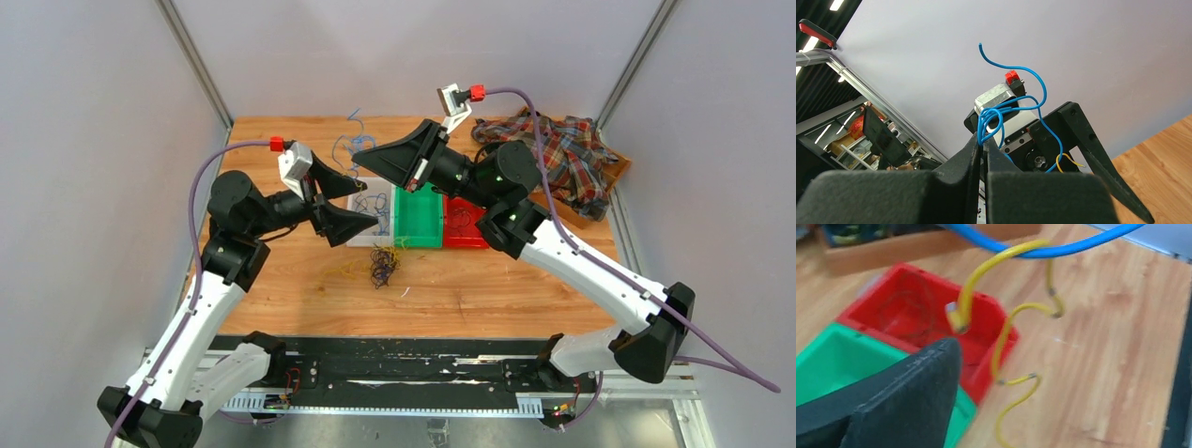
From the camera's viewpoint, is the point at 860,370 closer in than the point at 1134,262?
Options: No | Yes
Yes
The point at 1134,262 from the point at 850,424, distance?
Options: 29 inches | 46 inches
29 inches
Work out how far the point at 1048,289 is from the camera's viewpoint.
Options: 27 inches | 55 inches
27 inches
